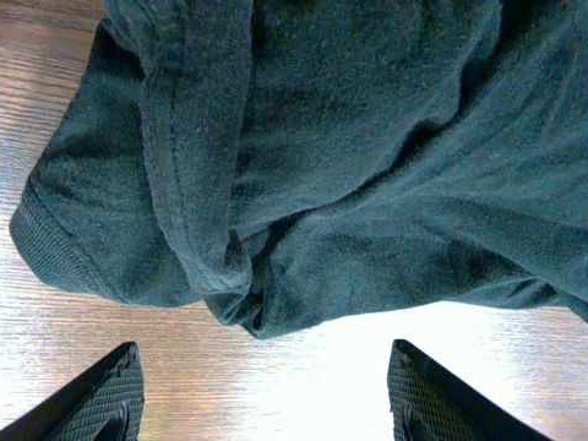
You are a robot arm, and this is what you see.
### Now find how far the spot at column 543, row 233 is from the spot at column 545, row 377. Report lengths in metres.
0.137

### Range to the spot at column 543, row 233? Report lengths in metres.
0.197

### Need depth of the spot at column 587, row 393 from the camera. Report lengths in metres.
0.296

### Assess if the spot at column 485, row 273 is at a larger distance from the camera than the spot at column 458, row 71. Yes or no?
Yes

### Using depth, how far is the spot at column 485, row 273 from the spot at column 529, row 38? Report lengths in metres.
0.108

